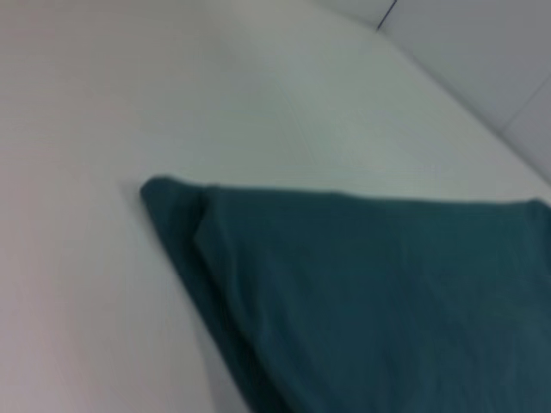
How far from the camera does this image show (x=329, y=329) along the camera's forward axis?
29.6 cm

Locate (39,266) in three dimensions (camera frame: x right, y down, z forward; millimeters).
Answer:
(-103, 25, 236)

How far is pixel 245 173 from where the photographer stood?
1.270 ft

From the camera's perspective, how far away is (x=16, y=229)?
0.24 meters

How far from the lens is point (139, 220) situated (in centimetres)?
29.0

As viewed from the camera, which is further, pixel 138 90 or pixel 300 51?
pixel 300 51

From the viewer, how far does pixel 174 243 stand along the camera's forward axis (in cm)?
28.6

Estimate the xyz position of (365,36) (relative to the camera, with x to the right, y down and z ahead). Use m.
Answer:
(0.187, -0.339, 1.028)

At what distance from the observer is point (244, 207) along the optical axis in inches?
13.64

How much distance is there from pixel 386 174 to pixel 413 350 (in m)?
0.24

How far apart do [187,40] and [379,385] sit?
1.292 feet

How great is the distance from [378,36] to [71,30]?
806 millimetres

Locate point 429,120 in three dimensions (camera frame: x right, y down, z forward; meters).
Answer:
(0.236, -0.133, 0.779)

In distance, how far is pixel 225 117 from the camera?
44.2 cm

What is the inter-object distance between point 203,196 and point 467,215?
1.019 ft

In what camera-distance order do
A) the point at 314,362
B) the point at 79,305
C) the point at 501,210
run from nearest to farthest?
the point at 79,305, the point at 314,362, the point at 501,210

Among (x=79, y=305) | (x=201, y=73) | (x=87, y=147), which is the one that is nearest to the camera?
(x=79, y=305)

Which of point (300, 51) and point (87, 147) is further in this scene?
point (300, 51)

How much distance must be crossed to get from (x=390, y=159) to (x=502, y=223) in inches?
5.21

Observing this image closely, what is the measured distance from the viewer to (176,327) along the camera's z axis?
9.77 inches

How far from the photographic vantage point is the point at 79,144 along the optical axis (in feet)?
1.03

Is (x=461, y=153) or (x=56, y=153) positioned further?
(x=461, y=153)

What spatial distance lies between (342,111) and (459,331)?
32.3 cm
